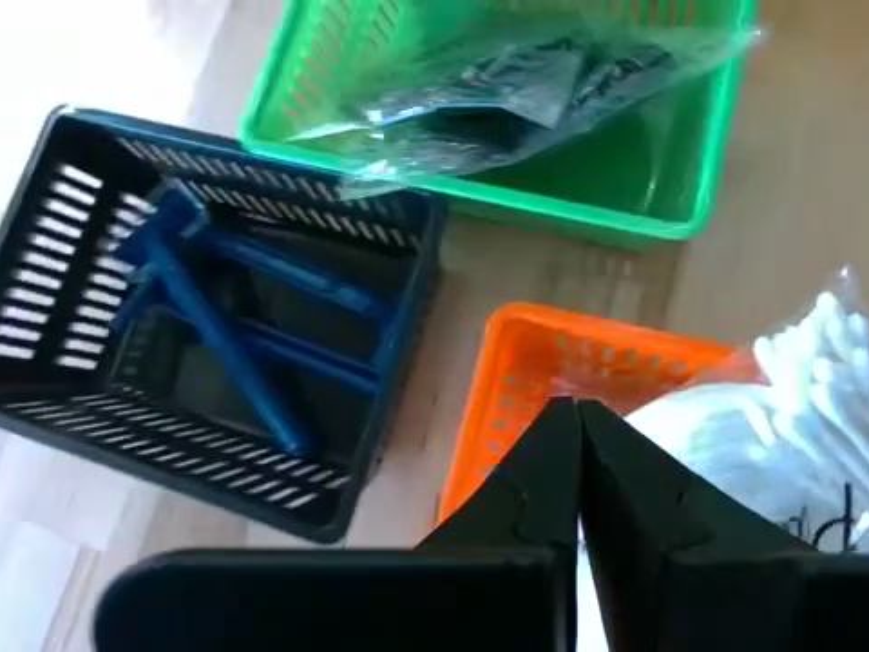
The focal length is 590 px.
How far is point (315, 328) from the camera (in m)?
0.24
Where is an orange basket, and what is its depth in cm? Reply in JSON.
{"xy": [556, 352], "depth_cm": 18.2}
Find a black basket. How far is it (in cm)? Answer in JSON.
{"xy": [125, 399], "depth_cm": 23.6}
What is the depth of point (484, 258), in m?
0.24
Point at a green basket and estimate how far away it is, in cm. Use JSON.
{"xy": [620, 187], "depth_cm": 23.2}
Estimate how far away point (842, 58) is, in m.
0.23
